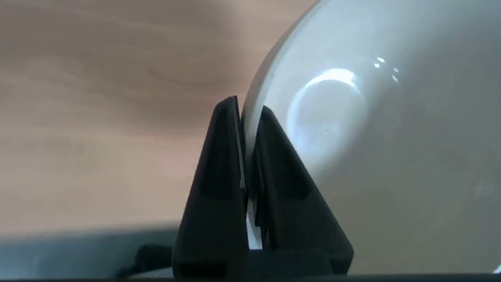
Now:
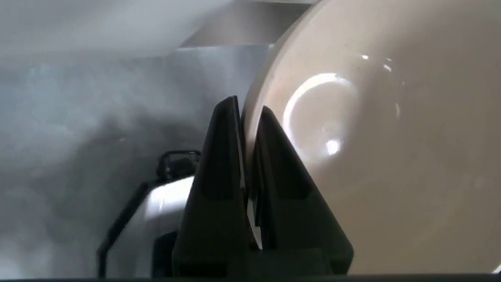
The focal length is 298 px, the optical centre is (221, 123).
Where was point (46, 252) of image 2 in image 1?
out of view
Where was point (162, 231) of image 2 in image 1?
out of view
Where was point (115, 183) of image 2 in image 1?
[100, 261]
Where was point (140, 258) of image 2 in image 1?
out of view
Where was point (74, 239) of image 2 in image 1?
out of view
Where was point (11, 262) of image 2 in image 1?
out of view
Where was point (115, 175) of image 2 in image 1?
[100, 254]
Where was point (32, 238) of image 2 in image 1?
out of view
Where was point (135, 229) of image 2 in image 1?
out of view
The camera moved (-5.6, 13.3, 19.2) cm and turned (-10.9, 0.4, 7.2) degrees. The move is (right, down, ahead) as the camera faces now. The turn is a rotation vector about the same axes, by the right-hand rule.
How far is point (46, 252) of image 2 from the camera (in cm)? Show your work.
Same point in image 1: out of view, so can't triangulate
Estimated depth ≈ 71.1 cm
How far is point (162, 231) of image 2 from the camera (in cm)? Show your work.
Same point in image 1: out of view, so can't triangulate
Estimated depth ≈ 58.1 cm
